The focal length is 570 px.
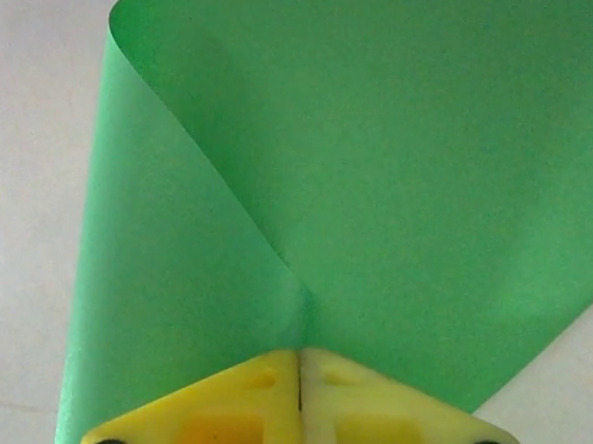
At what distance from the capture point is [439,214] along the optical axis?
0.096m

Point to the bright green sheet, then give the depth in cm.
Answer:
(410, 121), 9.9 cm

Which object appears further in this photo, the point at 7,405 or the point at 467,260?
the point at 7,405

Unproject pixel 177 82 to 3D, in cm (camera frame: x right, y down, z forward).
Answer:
(-2.4, -2.8, 11.3)

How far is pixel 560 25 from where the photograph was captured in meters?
0.094

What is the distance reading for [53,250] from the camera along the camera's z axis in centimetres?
11.6

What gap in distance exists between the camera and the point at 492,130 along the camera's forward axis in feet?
0.312

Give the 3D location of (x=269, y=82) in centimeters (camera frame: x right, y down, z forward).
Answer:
(-0.5, -2.7, 10.7)

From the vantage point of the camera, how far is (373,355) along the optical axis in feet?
0.317

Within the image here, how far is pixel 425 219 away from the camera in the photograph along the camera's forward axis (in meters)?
0.097

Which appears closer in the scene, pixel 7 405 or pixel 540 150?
pixel 540 150

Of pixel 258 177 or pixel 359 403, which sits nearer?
pixel 359 403

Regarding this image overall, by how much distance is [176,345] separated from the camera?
10.5 cm

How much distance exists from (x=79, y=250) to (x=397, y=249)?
64 millimetres

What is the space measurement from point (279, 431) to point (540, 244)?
0.052 meters

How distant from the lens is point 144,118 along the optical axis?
11.4 centimetres

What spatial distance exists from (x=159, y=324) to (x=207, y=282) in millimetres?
12

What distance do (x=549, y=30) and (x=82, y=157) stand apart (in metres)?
0.093
